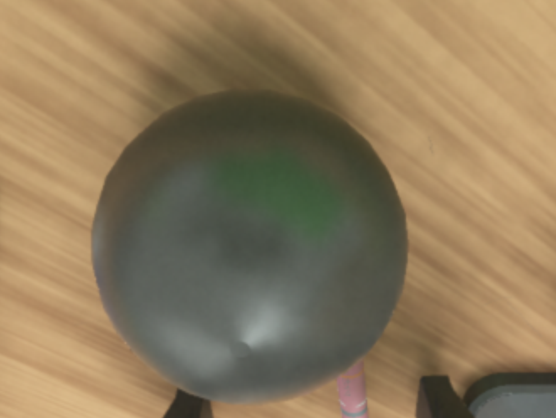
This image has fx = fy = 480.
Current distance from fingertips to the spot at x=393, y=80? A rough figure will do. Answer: 0.09m
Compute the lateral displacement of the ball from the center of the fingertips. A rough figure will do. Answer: Left by 0.01m
